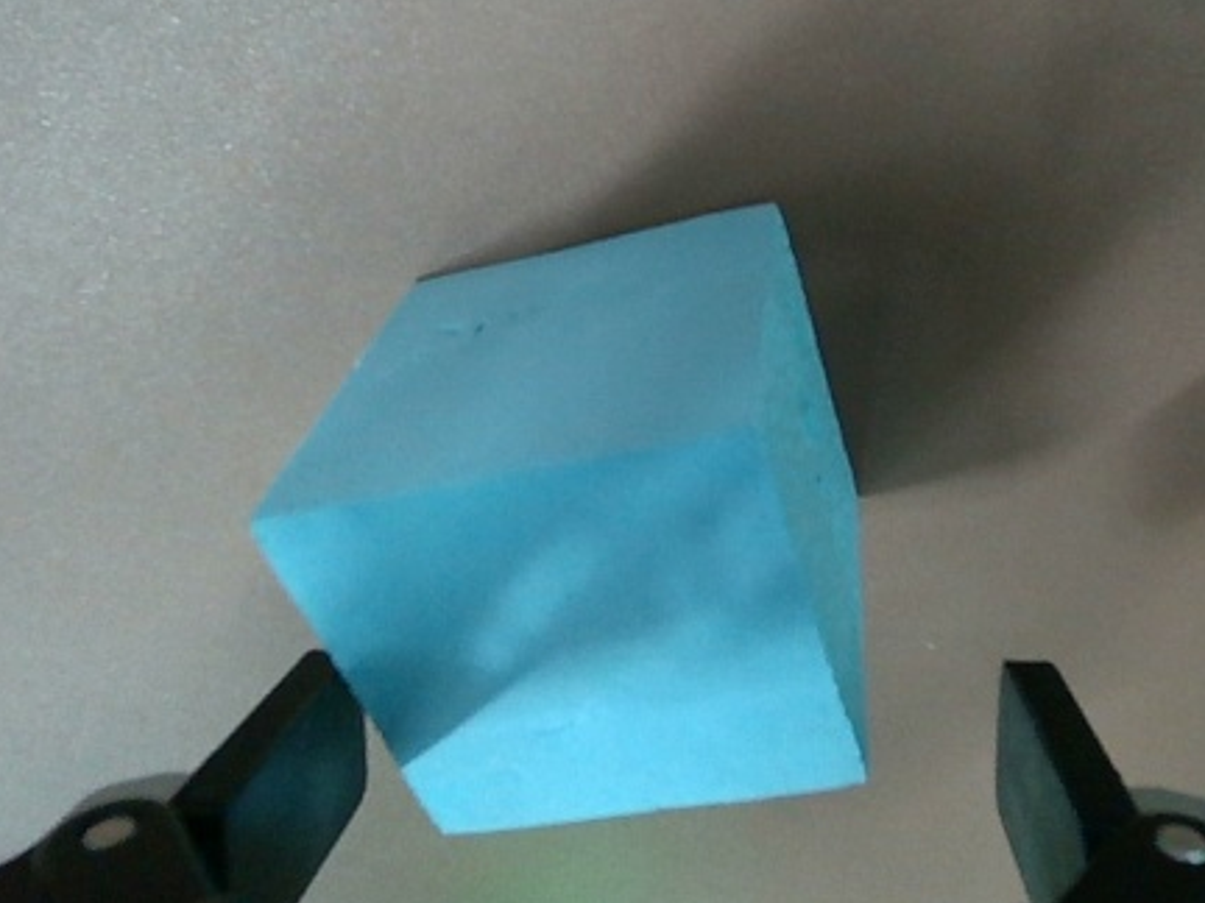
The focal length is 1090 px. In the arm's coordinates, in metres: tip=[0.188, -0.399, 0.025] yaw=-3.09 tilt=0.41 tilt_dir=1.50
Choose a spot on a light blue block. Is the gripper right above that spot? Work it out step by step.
Light blue block: at (581, 530)
Spot straight below the gripper: (703, 550)
Error right in the picture ~ -0.007 m
Error up in the picture ~ 0.054 m
Picture right, in the arm's axes = (cos(yaw), sin(yaw)) = (cos(-3.09), sin(-3.09)) = (-0.999, -0.052)
Picture up, in the arm's axes = (-sin(yaw), cos(yaw)) = (0.052, -0.999)
Move = error right * picture right + error up * picture up = -0.007 * (-0.999, -0.052) + 0.054 * (0.052, -0.999) = (0.010, -0.054) m
Goal = tip + move = (0.188, -0.399) + (0.010, -0.054) = (0.198, -0.453) m
Distance to move = sqrt(0.010**2 + (-0.054)**2) = 0.055 m
Lined up (within 0.02 m)? 0.055 >= 0.02, so no
